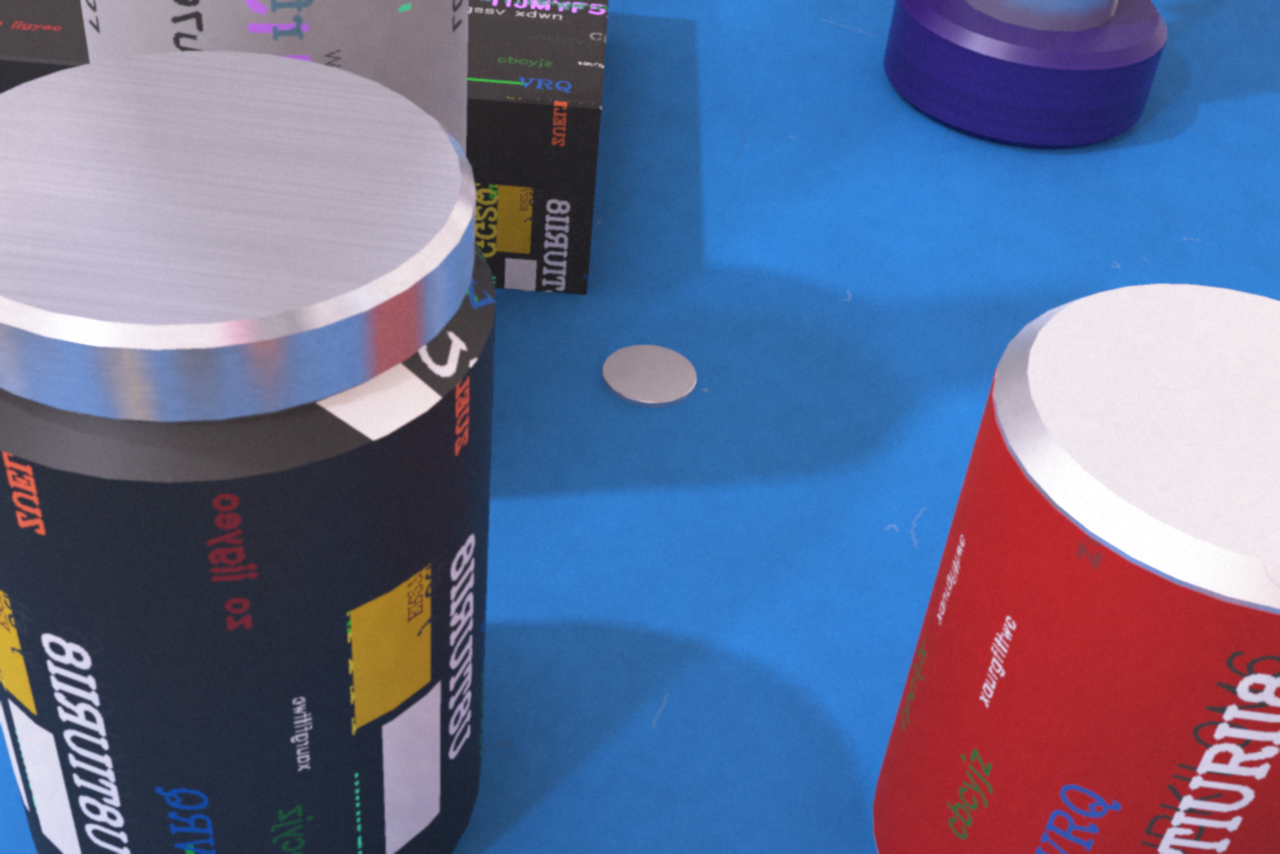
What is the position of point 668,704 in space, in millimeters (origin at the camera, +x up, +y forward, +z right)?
(-57, 319, 6)

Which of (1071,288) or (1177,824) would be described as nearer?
(1177,824)

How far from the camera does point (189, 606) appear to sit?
0.676 ft

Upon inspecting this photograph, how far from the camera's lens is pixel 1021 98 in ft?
1.648

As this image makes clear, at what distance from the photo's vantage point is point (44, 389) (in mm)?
189

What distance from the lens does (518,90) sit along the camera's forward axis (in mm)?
395

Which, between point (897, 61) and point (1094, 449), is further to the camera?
point (897, 61)

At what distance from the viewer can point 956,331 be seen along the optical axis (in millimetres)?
431

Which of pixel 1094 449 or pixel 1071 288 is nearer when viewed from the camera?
pixel 1094 449

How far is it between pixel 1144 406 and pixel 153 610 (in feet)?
0.466

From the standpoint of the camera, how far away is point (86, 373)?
0.186 metres

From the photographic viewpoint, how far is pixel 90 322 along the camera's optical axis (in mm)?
183

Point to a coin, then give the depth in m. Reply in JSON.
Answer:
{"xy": [649, 376], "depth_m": 0.400}

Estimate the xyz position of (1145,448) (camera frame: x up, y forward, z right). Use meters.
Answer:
(-0.003, 0.219, 0.071)

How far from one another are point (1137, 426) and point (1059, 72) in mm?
302

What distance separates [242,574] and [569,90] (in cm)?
22.3

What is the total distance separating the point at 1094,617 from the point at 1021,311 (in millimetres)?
237

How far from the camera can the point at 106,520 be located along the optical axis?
196 millimetres
